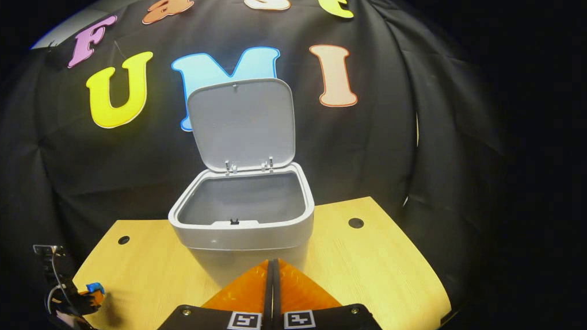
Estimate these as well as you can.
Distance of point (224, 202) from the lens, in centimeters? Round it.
36
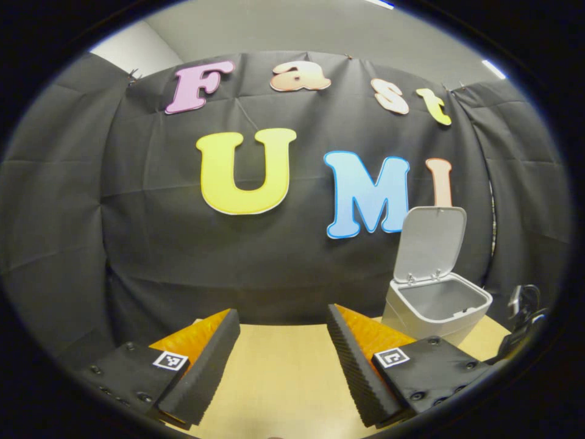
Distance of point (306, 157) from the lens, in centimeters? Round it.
62
